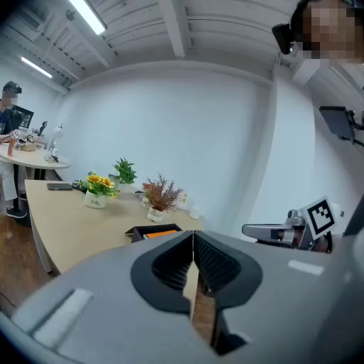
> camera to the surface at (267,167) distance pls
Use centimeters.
75.6 cm
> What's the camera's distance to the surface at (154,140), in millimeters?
1214 mm
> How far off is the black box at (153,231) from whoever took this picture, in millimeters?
414 mm
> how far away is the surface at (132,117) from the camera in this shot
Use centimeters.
131.2 cm
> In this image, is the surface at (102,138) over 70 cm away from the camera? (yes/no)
yes
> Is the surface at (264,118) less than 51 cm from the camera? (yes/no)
no
